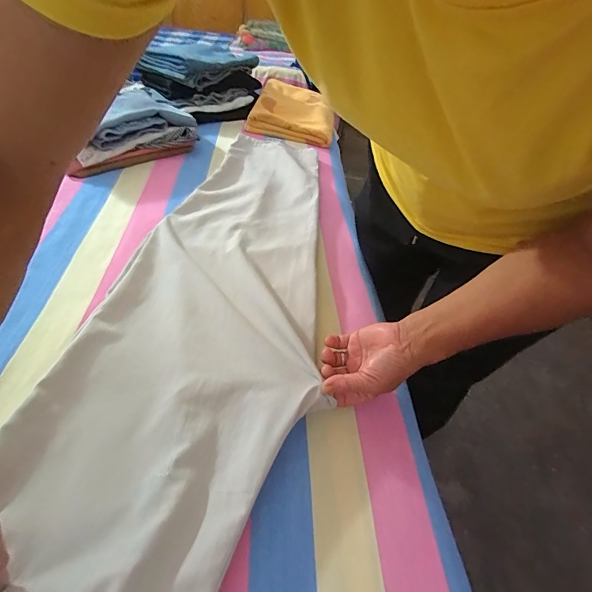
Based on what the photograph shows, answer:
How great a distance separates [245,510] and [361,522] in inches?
4.26

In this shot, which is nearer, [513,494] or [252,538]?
[252,538]

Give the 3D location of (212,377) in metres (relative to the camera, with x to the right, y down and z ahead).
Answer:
(-0.090, 0.088, 0.402)

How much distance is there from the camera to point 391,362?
14.95 inches

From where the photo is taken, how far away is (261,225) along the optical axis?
2.088 ft

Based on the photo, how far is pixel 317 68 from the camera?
242mm

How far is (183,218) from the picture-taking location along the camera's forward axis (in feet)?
2.068

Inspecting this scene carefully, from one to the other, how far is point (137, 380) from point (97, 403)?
0.043 meters

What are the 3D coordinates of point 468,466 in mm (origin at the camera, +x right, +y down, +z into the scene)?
(429, 424, 924)

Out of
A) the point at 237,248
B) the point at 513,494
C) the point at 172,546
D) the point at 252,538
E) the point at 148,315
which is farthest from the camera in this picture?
the point at 513,494

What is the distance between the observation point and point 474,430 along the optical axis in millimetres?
960

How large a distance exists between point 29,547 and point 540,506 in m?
1.049

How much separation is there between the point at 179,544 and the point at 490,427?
91.5cm

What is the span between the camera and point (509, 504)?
887 millimetres

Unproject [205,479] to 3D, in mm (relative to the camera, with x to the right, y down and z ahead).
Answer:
(-82, 166, 336)

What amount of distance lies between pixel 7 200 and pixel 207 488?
0.893 feet

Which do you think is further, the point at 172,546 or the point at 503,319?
the point at 503,319

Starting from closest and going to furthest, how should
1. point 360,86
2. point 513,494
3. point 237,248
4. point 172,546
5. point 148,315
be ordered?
point 360,86 < point 172,546 < point 148,315 < point 237,248 < point 513,494

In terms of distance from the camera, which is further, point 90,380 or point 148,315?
point 148,315

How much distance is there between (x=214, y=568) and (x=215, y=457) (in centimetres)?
9.0

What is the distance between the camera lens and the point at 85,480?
32.3 centimetres

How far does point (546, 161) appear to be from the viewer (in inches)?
7.46

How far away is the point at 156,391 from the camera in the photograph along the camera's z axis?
0.395 m
